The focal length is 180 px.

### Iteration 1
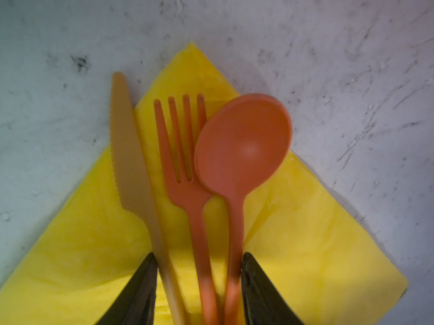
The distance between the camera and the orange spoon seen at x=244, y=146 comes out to three inches.

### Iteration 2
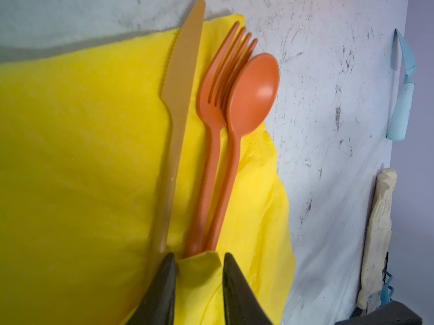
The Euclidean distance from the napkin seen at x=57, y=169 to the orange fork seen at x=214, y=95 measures three inches.
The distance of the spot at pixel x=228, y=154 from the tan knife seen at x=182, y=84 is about two inches.
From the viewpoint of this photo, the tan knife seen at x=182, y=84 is three inches away.
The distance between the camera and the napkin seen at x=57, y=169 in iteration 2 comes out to two inches.
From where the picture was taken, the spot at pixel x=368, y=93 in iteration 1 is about four inches away.

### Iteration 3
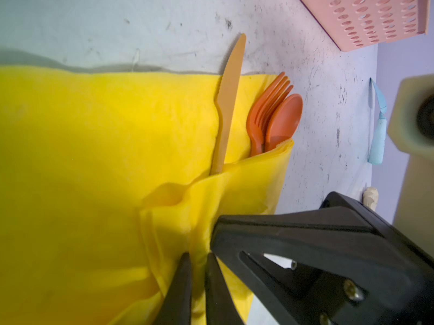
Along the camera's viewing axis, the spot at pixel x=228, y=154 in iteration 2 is four inches out.
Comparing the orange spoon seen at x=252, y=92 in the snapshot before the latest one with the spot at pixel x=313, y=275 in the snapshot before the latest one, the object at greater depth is the spot at pixel x=313, y=275 in the snapshot before the latest one.
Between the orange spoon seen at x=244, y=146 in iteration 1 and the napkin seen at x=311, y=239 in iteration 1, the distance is three inches.
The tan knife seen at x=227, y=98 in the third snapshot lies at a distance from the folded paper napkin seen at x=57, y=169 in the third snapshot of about three inches.
